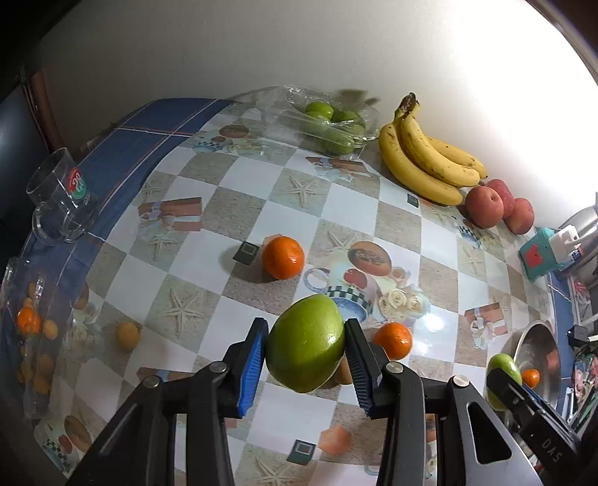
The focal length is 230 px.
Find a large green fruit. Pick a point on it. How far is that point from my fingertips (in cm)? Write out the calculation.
Where the fingertips would meet: at (302, 323), depth: about 13.1 cm
Large green fruit: at (304, 355), depth: about 9.4 cm
Ahead = object depth - fingertip depth = 9.4 - 13.1 = -3.7 cm
Right of the fingertips: about 0.1 cm
Down from the fingertips: about 0.5 cm
Straight-line distance = sqrt(ahead^2 + right^2 + down^2) = sqrt((-3.7)^2 + 0.1^2 + 0.5^2) = 3.7 cm
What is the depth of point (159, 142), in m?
0.300
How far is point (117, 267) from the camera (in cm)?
19.9
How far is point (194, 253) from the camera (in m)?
0.221
